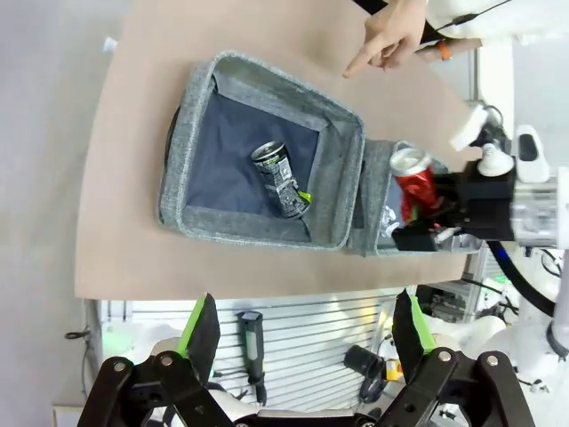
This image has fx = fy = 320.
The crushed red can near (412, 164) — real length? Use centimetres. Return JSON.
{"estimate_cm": 8.5}
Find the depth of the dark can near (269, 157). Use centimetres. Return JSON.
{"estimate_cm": 43.6}
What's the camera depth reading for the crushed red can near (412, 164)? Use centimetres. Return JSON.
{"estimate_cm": 35.6}
